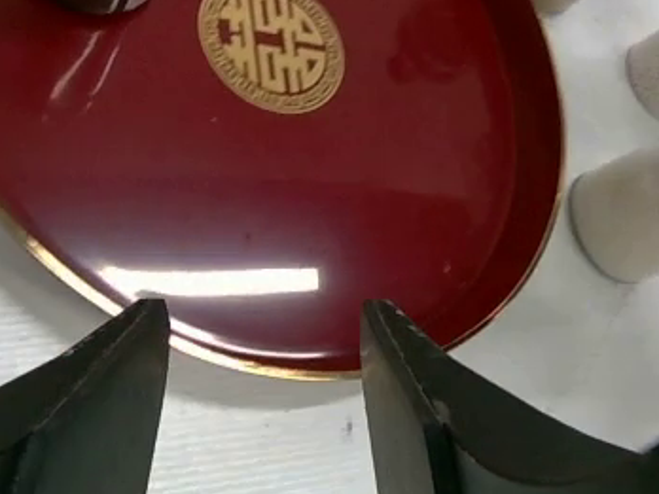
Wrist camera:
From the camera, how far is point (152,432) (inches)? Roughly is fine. 5 inches or so.
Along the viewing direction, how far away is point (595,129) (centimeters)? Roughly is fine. 43 centimeters.
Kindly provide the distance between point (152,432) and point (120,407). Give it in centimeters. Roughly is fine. It comes to 3 centimeters.
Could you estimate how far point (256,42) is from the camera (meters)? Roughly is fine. Close to 0.32 meters.
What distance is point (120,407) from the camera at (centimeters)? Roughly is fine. Roughly 11 centimeters.
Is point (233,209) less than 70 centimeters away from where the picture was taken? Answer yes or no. Yes
